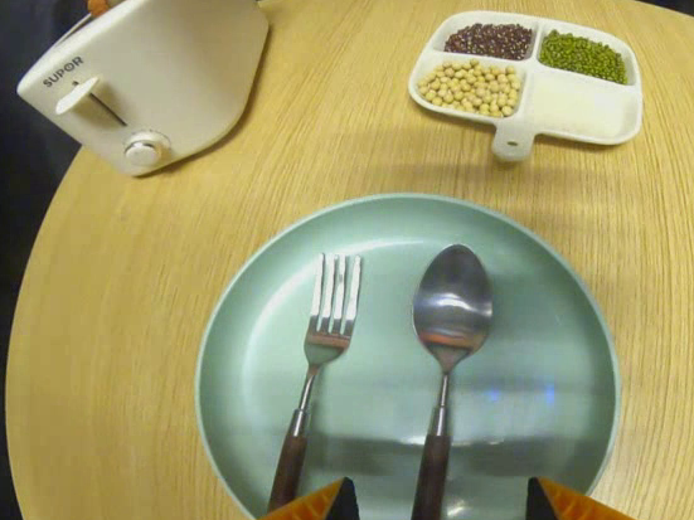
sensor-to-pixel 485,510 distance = 0.15 metres
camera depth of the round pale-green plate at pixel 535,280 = 0.18 metres
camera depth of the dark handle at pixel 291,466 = 0.17 metres
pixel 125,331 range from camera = 0.26 metres
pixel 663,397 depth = 0.16 metres
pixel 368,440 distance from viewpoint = 0.19 metres
